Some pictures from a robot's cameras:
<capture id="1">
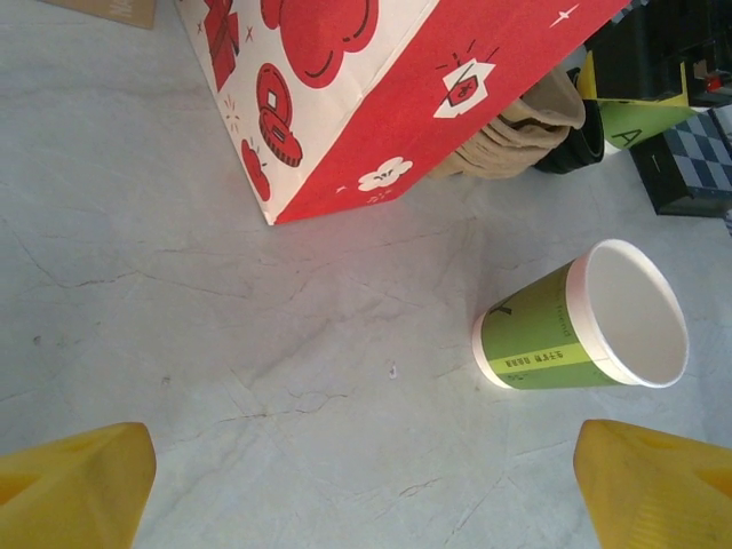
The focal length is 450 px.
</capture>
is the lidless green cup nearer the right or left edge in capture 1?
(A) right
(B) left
(A) right
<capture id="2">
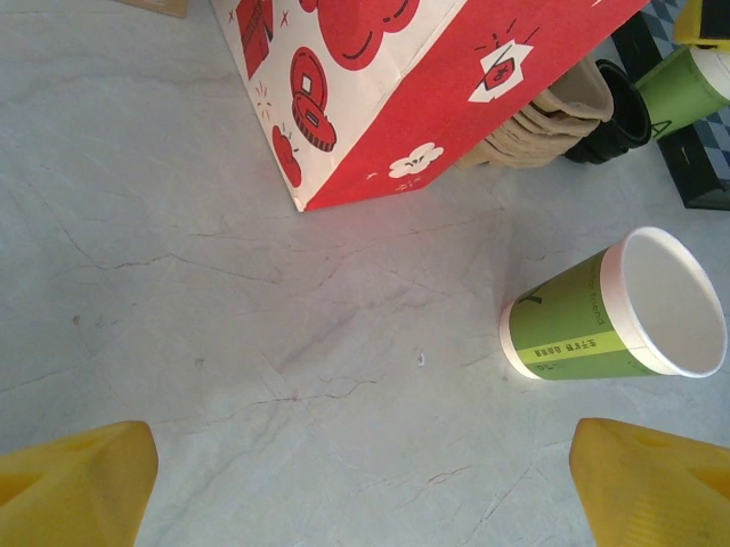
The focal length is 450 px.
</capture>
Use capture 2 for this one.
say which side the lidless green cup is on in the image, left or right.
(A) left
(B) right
(B) right
